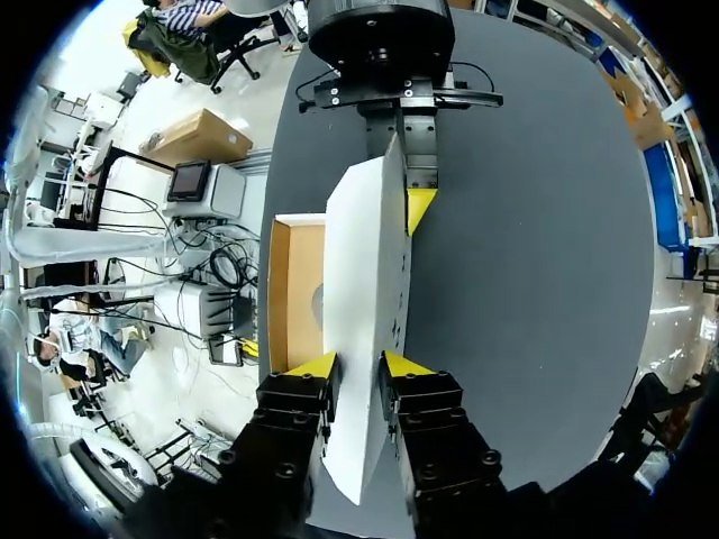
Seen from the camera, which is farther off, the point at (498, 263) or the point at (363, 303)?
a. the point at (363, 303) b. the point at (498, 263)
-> b. the point at (498, 263)
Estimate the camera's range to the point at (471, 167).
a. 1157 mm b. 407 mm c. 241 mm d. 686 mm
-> c. 241 mm
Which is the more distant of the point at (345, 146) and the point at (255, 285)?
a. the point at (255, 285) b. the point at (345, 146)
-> a. the point at (255, 285)
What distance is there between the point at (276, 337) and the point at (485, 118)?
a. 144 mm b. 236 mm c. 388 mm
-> c. 388 mm
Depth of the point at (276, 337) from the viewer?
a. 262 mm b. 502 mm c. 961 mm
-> a. 262 mm
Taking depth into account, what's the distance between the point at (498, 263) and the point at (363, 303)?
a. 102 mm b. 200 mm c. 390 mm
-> b. 200 mm
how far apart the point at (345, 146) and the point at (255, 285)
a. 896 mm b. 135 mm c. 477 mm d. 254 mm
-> a. 896 mm
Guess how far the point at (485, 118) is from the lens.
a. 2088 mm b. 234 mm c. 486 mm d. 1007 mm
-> b. 234 mm
